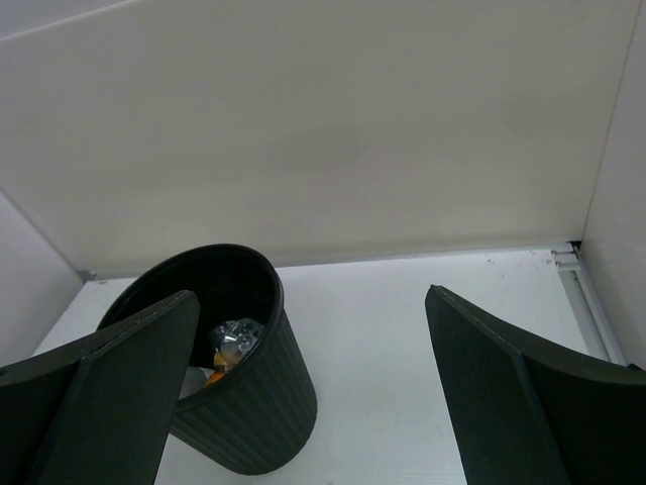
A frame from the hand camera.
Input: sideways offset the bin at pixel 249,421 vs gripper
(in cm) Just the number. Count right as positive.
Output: -8.1
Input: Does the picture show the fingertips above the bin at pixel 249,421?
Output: yes
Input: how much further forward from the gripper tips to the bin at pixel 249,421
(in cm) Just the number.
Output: 5.8
